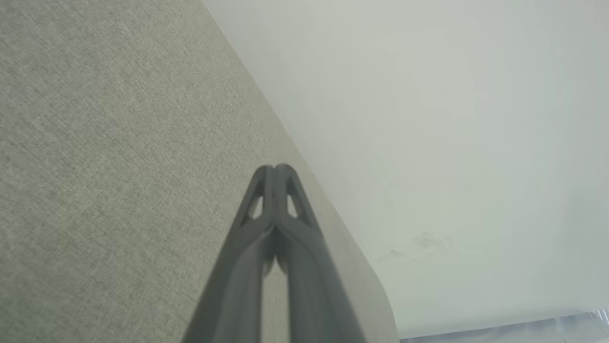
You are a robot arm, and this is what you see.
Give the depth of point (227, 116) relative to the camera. 30.8 centimeters
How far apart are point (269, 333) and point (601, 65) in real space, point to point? 72.8 centimeters
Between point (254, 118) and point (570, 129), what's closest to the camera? Point (254, 118)
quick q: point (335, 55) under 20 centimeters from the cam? No
